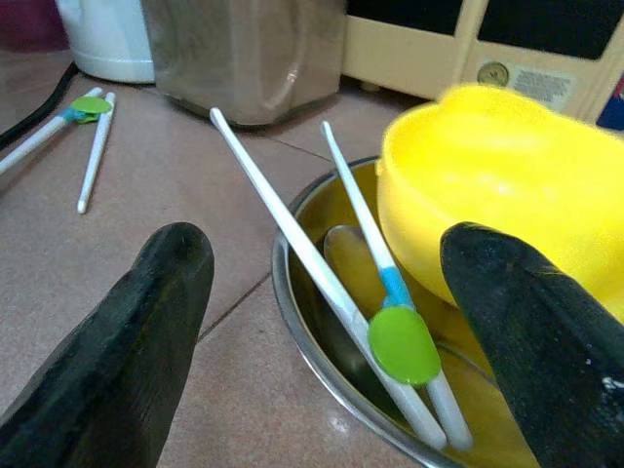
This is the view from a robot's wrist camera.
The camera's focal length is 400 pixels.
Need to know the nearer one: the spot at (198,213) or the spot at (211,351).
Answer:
the spot at (211,351)
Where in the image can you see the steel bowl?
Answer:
(301,322)
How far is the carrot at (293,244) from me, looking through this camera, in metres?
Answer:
I don't see a carrot.
